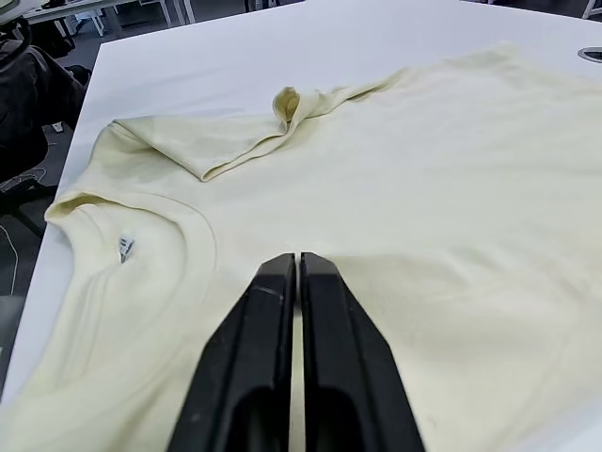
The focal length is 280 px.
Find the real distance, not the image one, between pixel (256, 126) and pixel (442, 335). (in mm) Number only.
239

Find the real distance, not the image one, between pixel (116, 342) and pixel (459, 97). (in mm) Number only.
348

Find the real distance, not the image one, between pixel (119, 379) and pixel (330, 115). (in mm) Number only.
267

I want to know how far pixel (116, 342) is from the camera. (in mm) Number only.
133

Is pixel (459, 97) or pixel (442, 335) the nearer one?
pixel (442, 335)

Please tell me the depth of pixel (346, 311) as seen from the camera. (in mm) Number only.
67

